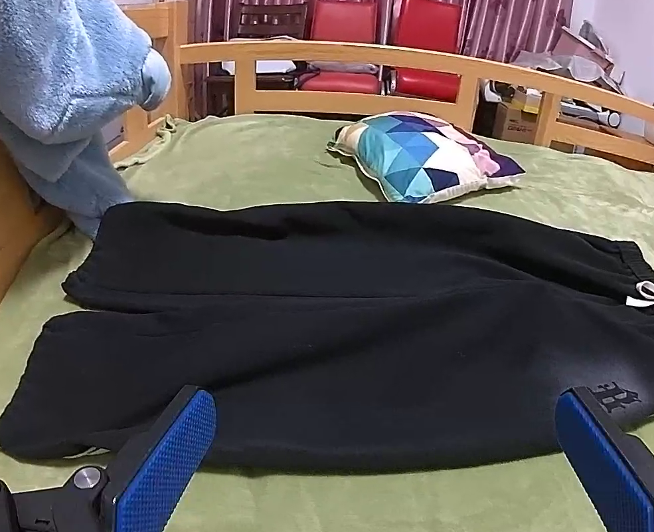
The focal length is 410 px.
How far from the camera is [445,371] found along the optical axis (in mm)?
424

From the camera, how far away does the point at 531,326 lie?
464 mm

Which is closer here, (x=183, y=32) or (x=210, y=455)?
(x=210, y=455)

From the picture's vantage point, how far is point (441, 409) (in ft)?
1.264

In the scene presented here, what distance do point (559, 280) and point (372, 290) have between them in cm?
29.7

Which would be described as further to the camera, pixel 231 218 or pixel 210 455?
pixel 231 218

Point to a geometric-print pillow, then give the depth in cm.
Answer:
(426, 157), 76.2 cm

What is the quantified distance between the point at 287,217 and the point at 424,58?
72.5 centimetres

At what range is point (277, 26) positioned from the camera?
2.096 metres

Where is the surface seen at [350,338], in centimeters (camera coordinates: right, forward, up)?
(2.6, 44.9, -8.1)

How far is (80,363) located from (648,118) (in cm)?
164.0

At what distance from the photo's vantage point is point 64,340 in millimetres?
412

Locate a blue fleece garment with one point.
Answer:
(28, 64)

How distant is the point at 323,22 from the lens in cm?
201.3

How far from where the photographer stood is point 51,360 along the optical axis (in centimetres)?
38.7

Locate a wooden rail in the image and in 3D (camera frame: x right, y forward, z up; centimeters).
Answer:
[393,61], at (17.2, 104.8, 58.1)

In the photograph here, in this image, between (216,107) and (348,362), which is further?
(216,107)

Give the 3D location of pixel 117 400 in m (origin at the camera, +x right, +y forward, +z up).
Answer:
(-0.221, 0.367, -0.135)

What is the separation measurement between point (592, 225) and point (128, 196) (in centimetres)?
95.1

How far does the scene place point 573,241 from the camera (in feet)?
1.918

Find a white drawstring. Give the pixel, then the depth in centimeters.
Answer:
[652,297], 49.5 centimeters
